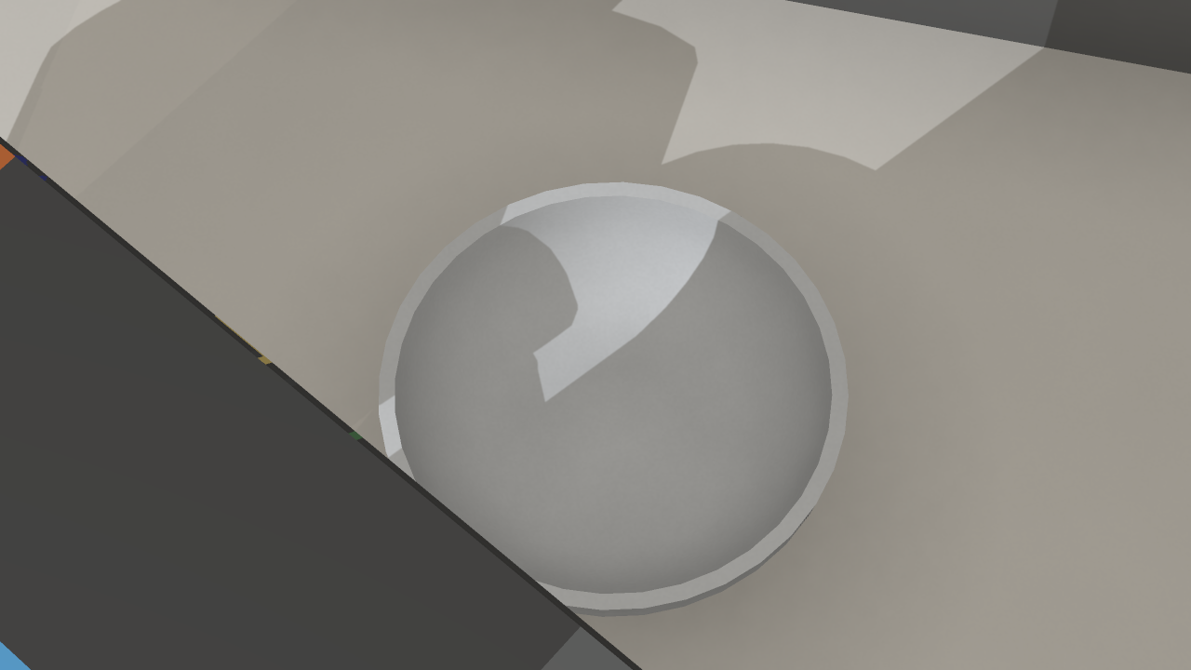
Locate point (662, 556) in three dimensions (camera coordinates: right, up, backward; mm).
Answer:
(13, -42, -441)

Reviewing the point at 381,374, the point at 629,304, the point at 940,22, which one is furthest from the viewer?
the point at 940,22

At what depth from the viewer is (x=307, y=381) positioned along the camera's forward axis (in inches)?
18.28

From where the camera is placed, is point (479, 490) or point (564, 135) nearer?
point (479, 490)

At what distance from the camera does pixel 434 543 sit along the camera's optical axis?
0.726 ft

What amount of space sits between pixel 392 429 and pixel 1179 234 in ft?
0.548

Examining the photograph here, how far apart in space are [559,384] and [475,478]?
0.086ft

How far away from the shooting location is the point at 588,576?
437 mm

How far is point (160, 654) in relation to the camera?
0.712ft

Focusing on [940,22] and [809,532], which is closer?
[809,532]

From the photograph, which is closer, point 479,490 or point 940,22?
point 479,490

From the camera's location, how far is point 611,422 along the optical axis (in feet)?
1.493

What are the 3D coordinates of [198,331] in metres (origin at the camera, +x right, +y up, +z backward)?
(-0.039, 0.000, -0.231)

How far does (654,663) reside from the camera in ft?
1.437

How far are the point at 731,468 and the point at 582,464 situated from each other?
0.029 metres

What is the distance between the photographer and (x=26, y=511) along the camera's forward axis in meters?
0.223

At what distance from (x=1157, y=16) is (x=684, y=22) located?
9.8 cm

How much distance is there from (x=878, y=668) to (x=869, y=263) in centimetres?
8.5

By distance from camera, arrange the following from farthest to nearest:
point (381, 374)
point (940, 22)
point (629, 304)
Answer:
point (940, 22) → point (629, 304) → point (381, 374)

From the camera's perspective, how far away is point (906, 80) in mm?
493

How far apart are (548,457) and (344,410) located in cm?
4.2

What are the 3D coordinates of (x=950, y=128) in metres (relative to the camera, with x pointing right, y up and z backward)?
(0.074, 0.043, -0.488)

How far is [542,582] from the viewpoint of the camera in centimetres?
43.0
